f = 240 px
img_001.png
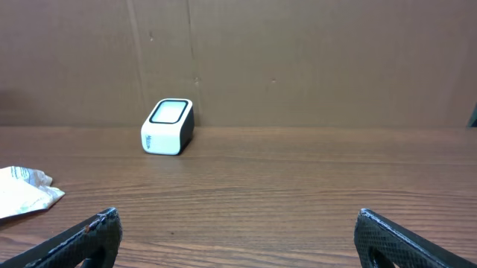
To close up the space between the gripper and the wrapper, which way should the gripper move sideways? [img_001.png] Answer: Left
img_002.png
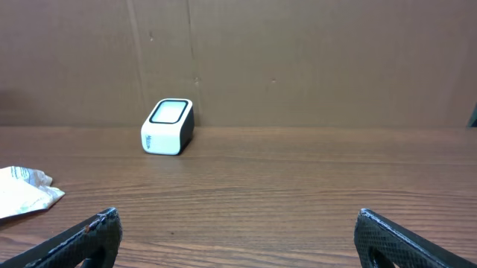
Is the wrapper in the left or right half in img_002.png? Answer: Left
